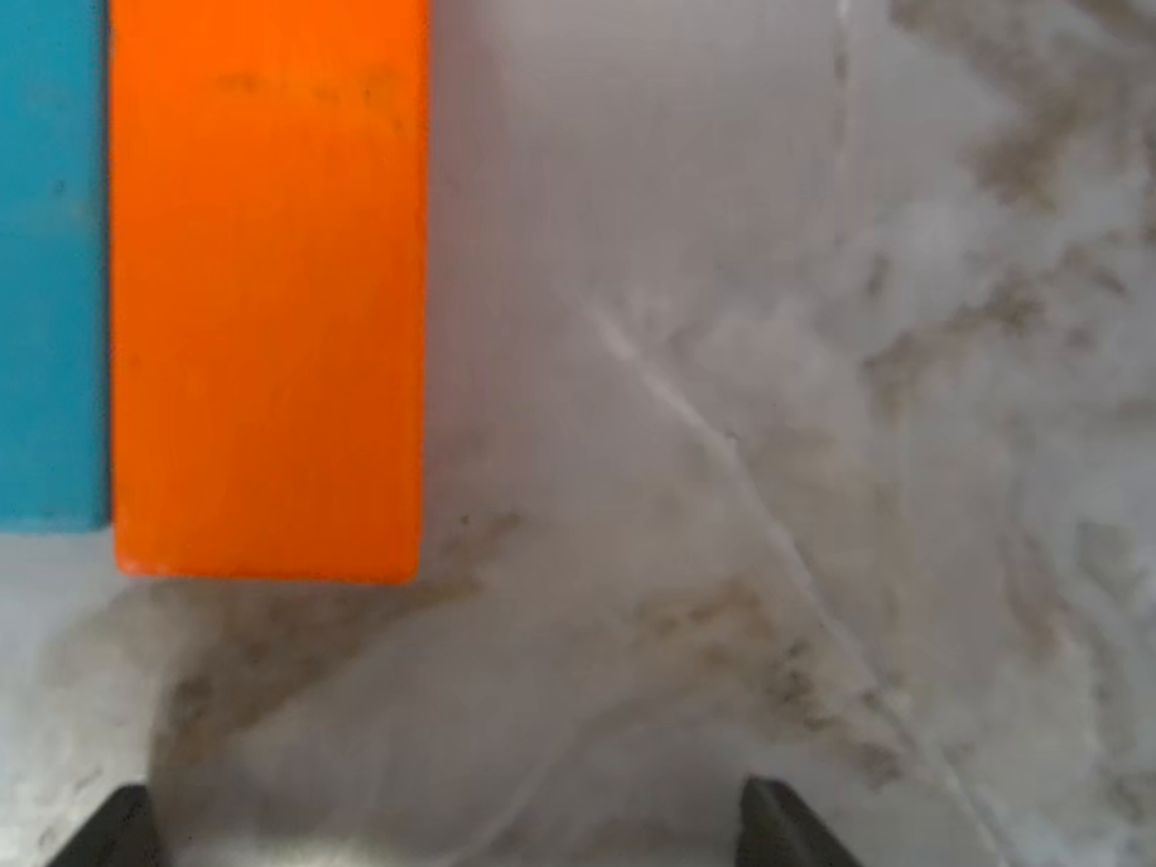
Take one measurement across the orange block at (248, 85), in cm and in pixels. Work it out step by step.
Real size ~ 2.9 cm
Edges: (108, 84), (427, 88)
Size in pixels = sqrt((427 - 108)**2 + (88 - 84)**2) = 319 px
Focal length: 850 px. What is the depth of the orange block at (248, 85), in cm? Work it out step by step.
Distance = focal length * real size / size in pixels = 850 * 2.9 / 319 = 7.7 cm
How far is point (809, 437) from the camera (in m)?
0.09
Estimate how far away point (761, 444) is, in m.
0.09
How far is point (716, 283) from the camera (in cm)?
9.3
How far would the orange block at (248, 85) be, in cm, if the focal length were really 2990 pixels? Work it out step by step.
Distance = focal length * real size / size in pixels = 2990 * 2.9 / 319 = 27.2 cm
